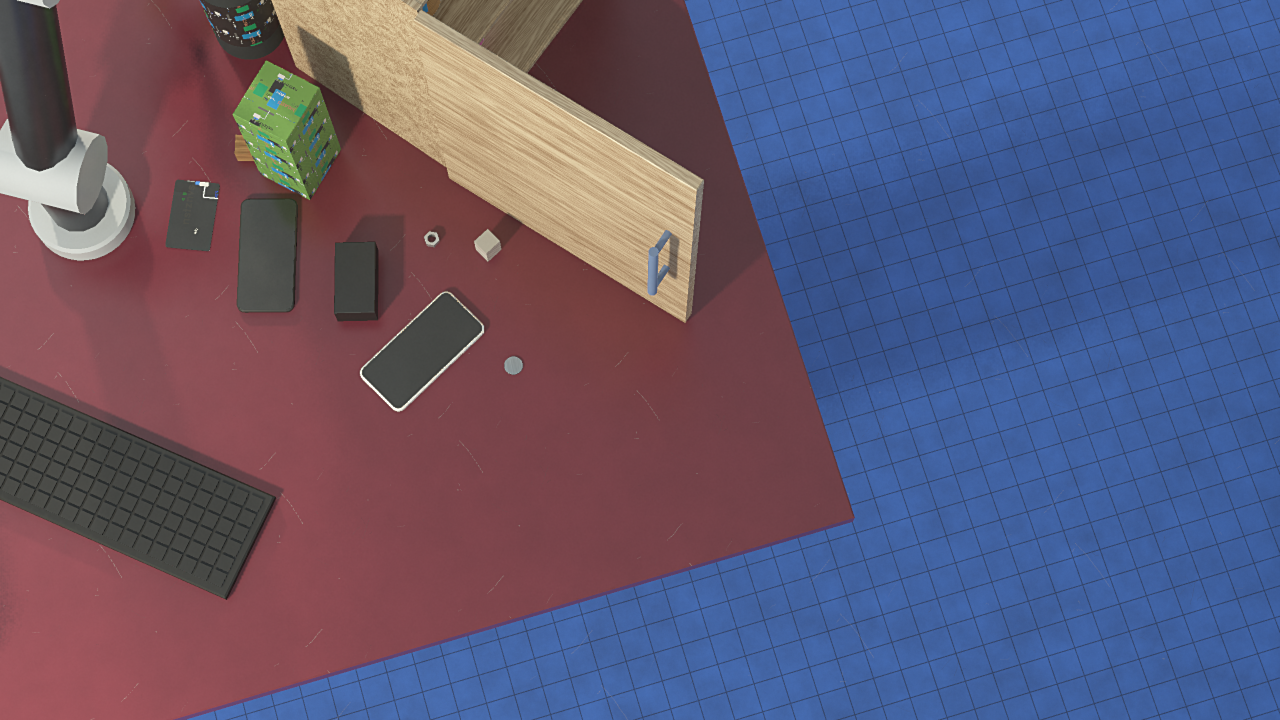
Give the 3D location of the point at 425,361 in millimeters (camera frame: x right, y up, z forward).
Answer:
(-253, -2, 2666)

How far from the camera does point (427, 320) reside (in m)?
2.68

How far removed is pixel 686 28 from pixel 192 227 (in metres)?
0.65

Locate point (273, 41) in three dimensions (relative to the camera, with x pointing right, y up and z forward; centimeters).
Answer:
(-44.6, 38.8, 275.5)

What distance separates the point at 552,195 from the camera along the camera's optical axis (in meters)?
2.54

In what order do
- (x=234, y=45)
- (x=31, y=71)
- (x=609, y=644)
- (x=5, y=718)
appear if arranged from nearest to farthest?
(x=31, y=71), (x=5, y=718), (x=234, y=45), (x=609, y=644)

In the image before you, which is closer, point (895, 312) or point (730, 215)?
point (730, 215)

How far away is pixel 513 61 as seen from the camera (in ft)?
9.07

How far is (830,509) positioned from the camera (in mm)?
2630

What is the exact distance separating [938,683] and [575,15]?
1.21 m

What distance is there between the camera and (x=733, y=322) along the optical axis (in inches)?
105.84

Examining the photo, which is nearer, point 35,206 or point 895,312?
point 35,206

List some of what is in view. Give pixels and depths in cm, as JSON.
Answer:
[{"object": "coin", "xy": [513, 365], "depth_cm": 267.1}]

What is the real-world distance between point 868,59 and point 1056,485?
2.461ft

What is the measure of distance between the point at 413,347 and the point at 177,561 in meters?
0.37

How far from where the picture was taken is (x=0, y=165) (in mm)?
2513

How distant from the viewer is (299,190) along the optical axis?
8.884 feet

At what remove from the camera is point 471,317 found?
2.68 metres
